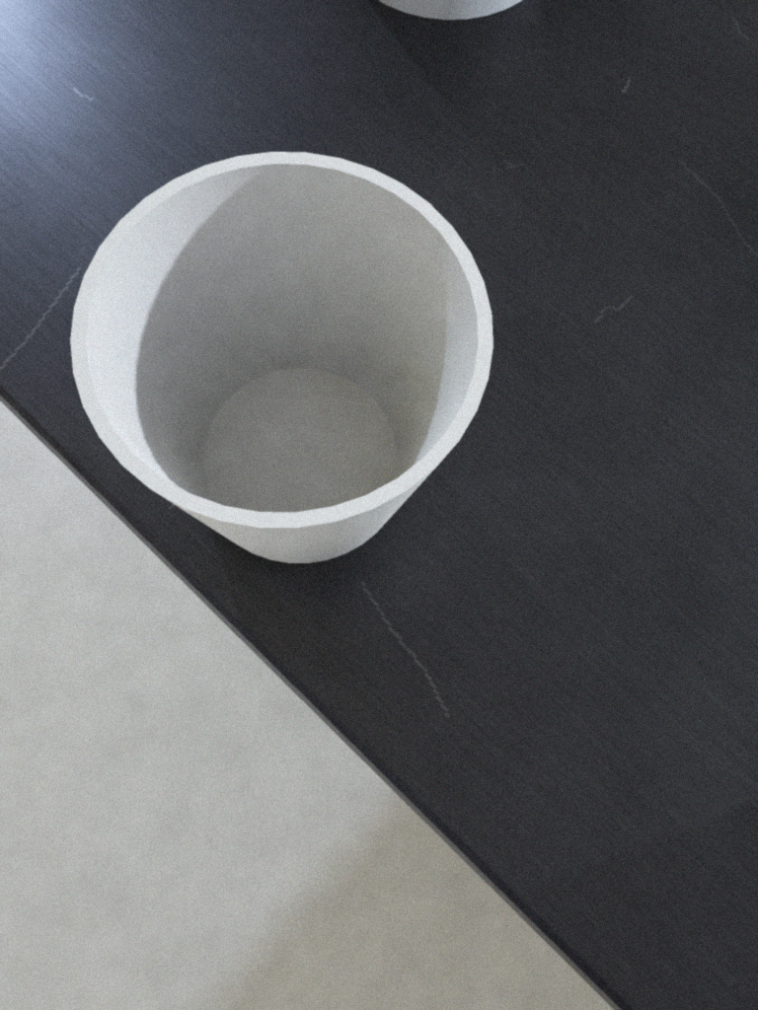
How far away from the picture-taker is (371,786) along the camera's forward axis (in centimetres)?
103.8

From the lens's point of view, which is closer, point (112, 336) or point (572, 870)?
point (112, 336)

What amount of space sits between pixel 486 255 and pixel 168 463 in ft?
0.402

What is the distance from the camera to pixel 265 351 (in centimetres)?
25.1

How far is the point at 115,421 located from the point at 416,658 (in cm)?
10.1

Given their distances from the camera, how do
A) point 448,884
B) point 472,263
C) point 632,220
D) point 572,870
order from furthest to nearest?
1. point 448,884
2. point 632,220
3. point 572,870
4. point 472,263

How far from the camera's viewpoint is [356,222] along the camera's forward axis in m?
0.207

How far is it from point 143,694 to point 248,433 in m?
0.872

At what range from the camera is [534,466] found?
0.847 ft

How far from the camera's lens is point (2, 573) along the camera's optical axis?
3.601ft

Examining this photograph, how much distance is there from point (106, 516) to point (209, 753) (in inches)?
12.24

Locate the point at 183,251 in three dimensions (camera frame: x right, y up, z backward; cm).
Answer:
(-4.4, 5.7, -20.6)

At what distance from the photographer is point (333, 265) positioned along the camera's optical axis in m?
0.222

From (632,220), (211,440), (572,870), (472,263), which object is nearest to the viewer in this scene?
(472,263)

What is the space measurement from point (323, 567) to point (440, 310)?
7.8 cm

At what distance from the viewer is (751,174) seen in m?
0.291

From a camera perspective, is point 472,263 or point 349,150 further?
point 349,150

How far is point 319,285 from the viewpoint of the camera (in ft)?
0.752

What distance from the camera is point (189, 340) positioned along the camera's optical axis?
228mm

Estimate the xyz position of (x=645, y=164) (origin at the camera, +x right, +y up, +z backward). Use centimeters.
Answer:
(8.4, 10.7, -29.1)

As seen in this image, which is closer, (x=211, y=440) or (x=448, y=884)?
(x=211, y=440)

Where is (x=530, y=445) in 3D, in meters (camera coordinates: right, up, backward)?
(0.042, 0.017, -0.260)

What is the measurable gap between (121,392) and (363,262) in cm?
6.4
